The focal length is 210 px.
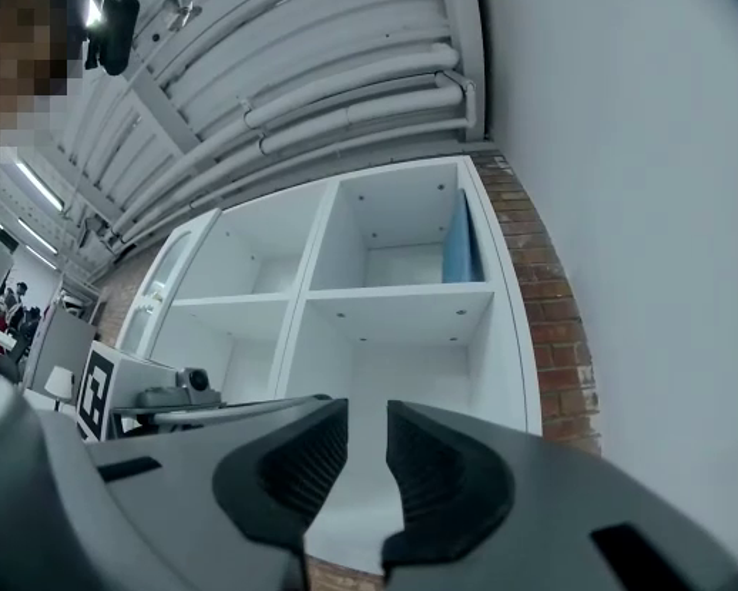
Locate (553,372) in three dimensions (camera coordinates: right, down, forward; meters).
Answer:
(0.438, 0.182, 0.403)

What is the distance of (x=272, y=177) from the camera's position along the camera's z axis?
48.93 inches

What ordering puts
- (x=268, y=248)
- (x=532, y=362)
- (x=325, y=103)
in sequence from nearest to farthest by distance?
(x=532, y=362)
(x=268, y=248)
(x=325, y=103)

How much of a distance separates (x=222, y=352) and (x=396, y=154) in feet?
3.98

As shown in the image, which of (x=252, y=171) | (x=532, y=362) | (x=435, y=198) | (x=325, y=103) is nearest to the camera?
(x=532, y=362)

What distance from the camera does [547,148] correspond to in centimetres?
48.2

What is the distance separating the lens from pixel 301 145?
102.4 cm

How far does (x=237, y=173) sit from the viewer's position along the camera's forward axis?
1.20 meters

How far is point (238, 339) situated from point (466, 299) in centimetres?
66.0

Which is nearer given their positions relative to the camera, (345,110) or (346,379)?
(346,379)

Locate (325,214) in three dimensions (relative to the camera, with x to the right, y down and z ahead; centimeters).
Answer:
(-8.5, -15.9, 40.1)

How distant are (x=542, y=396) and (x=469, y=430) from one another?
1.702 feet

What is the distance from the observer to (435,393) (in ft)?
1.36

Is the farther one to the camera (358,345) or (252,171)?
(252,171)

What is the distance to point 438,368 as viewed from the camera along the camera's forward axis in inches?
17.28

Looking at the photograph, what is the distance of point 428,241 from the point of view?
23.44 inches

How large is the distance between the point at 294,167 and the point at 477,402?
1.44 m

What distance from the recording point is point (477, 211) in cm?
31.0

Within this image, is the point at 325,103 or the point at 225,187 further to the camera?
the point at 225,187

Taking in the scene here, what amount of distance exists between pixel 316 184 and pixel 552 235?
0.72 meters

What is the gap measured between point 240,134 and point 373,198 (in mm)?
985

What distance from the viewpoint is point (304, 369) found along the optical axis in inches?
11.54

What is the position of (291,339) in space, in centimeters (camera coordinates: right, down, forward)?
(-10.6, 6.0, 28.2)
